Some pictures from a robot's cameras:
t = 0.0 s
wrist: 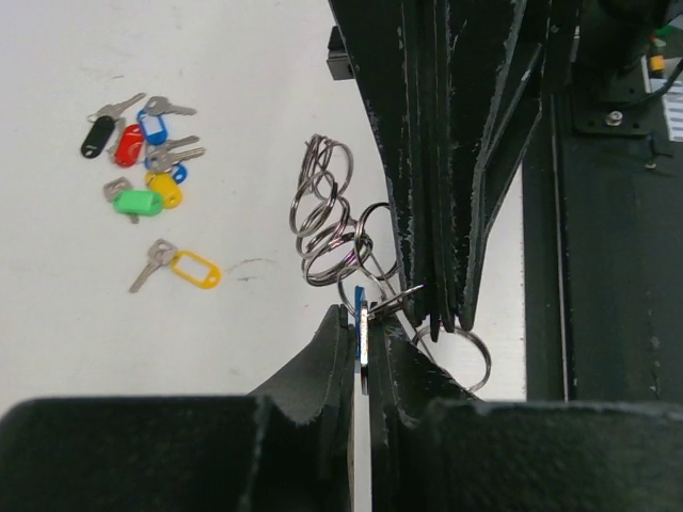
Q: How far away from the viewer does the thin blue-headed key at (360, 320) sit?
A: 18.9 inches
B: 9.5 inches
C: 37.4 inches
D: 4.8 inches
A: D
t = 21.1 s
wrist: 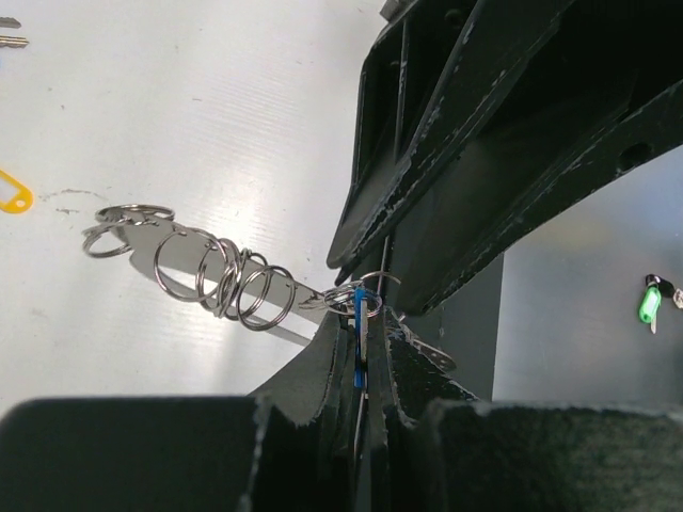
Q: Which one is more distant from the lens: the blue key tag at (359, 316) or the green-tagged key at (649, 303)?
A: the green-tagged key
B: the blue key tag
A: A
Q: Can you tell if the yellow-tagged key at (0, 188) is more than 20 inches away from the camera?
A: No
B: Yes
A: A
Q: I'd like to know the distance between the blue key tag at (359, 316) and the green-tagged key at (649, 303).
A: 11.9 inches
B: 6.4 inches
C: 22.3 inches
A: C
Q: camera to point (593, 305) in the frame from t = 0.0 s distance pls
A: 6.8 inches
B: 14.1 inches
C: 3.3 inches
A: B
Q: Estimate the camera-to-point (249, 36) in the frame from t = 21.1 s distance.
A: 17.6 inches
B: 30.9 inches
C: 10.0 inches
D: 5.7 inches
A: A
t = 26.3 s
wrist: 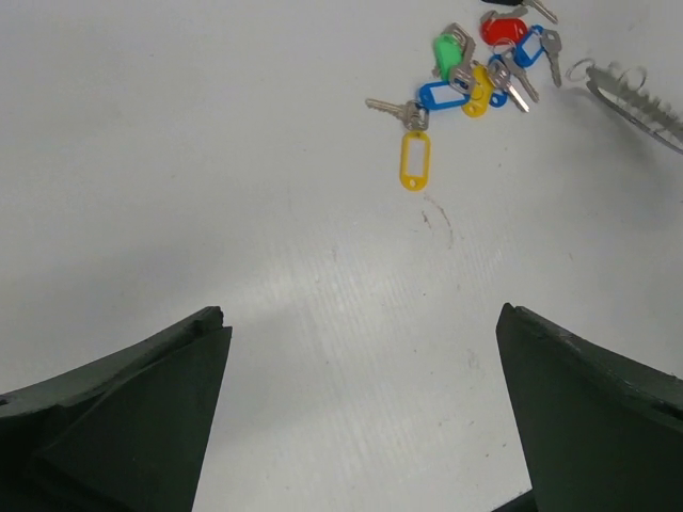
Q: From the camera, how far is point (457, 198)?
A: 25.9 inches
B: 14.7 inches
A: B
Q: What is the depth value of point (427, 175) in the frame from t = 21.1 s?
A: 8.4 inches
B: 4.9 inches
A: B
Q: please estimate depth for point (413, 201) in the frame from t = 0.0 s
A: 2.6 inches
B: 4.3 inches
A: B
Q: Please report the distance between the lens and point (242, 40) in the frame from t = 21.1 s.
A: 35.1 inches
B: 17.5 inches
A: B
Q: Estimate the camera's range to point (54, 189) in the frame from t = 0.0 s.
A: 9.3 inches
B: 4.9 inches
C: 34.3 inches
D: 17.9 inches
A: D
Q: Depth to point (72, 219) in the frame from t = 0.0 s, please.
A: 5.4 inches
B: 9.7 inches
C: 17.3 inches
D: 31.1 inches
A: C
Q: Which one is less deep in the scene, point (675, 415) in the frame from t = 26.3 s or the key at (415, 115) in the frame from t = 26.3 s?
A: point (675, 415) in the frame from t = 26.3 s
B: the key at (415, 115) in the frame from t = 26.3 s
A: A
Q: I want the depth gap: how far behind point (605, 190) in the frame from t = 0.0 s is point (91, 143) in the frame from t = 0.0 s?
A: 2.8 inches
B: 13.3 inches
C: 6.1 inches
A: A
